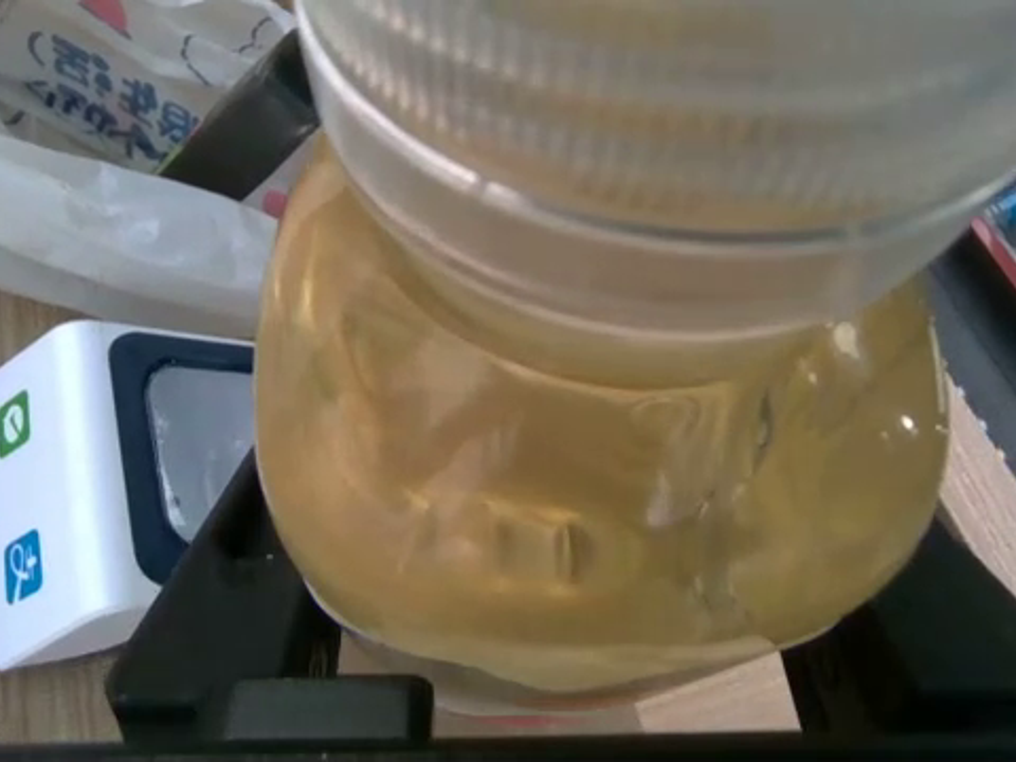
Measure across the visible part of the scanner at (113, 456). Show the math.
Physical size ≈ 9.9 cm
Edge pixels: (113, 324), (113, 646)
Size in pixels = 646 - 324 = 322 px
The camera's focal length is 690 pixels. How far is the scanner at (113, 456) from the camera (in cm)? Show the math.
Distance = focal length × physical size / size in pixels = 690 × 9.9 / 322 = 21.2 cm
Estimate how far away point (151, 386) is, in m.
0.224
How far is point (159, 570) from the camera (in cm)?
19.5
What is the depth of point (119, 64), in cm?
35.3
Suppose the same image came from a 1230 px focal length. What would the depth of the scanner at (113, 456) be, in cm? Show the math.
Distance = focal length × physical size / size in pixels = 1230 × 9.9 / 322 = 37.8 cm
